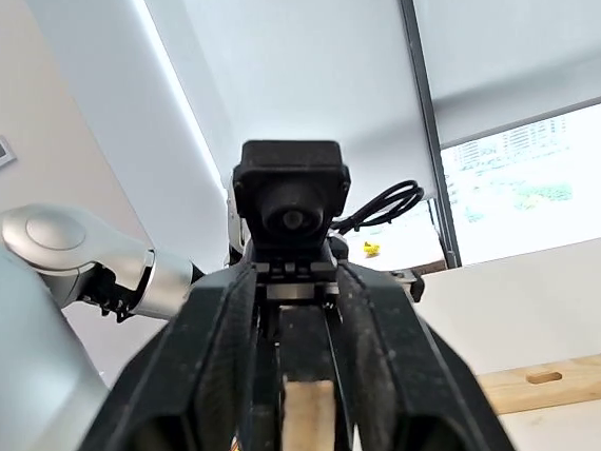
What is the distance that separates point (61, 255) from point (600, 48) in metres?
1.719

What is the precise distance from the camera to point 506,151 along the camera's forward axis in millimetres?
1464

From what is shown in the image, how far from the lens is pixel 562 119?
4.549 ft

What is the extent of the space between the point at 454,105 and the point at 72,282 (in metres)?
1.437

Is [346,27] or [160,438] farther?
[346,27]

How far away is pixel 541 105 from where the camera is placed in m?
1.291

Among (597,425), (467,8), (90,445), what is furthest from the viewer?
(467,8)

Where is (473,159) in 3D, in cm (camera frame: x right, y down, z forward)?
(78.0, -29.3, 148.4)

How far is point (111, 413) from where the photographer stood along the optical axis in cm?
5.0

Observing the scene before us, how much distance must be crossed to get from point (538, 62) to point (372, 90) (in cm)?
60.3

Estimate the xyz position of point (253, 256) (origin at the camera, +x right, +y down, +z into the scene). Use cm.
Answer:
(-2.0, 1.3, 13.3)

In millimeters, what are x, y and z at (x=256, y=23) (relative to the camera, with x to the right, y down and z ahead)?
(-173, -792, 1328)

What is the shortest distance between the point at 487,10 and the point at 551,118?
49.2 centimetres

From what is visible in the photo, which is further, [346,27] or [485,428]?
[346,27]

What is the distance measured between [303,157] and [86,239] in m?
0.286

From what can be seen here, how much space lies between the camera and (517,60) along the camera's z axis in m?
1.258

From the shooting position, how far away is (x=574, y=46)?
3.979ft

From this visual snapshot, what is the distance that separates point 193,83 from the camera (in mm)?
1455

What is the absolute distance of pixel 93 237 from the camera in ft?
1.011

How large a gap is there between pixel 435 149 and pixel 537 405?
1220mm

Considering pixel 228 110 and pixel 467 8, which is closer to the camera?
pixel 467 8

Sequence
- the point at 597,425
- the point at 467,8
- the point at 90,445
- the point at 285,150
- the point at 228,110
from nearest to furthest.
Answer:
the point at 90,445 < the point at 285,150 < the point at 597,425 < the point at 467,8 < the point at 228,110

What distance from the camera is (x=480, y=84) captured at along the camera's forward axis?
1301mm
